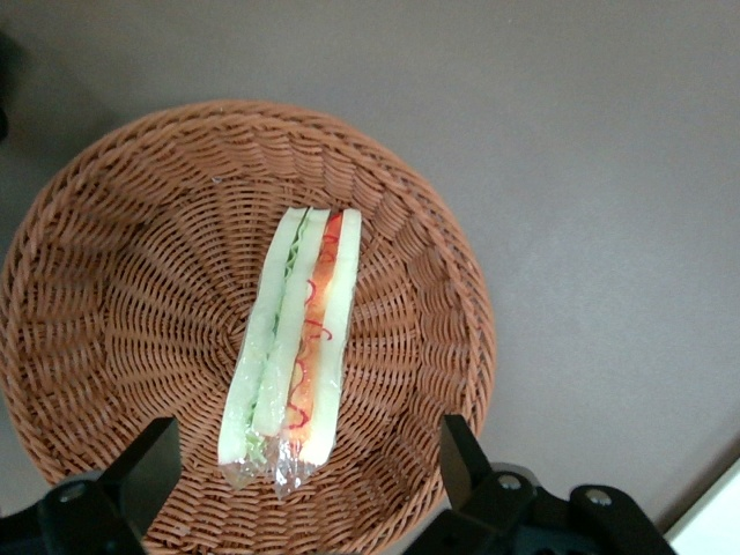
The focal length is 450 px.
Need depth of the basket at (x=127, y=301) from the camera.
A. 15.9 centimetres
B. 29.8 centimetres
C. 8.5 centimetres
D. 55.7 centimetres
B

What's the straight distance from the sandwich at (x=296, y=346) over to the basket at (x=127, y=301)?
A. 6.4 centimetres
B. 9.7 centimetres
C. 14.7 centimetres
C

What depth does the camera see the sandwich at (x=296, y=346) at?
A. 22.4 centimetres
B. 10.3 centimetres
A

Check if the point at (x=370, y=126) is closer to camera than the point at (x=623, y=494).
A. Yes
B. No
B

